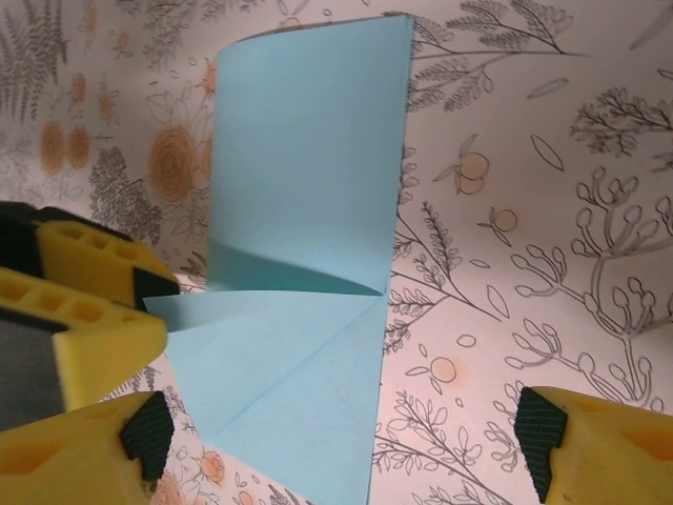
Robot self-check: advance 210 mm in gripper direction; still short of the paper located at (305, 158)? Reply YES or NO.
NO

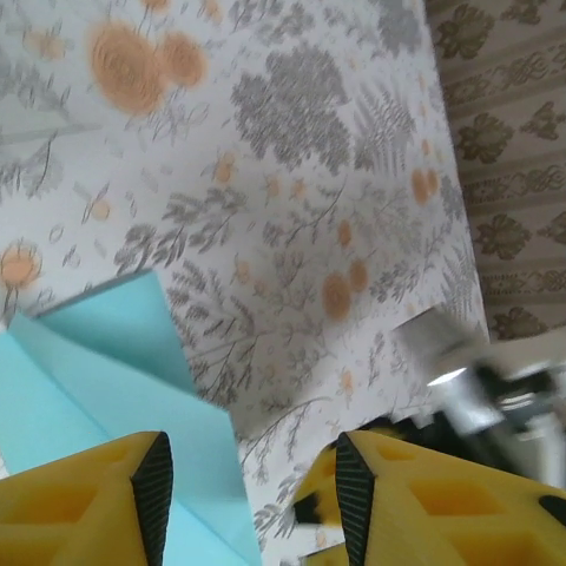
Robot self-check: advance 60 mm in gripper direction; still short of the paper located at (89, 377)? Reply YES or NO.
YES

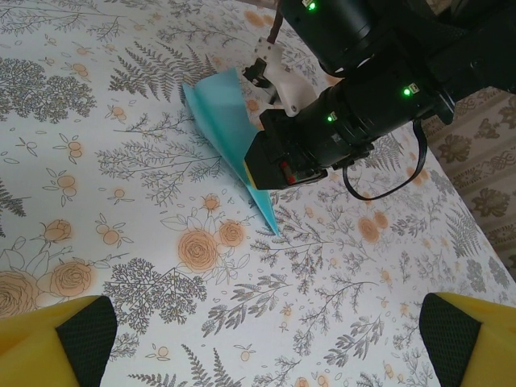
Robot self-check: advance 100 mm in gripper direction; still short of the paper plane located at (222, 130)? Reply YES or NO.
YES

